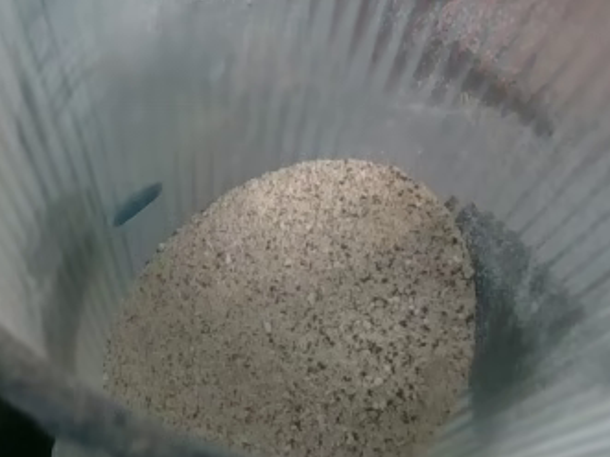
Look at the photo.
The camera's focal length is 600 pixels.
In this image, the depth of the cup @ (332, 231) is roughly 16.0 centimeters.
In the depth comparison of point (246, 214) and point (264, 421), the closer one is point (264, 421).
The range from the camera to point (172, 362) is 14.1 centimeters.
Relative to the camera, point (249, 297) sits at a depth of 15.0 centimeters.
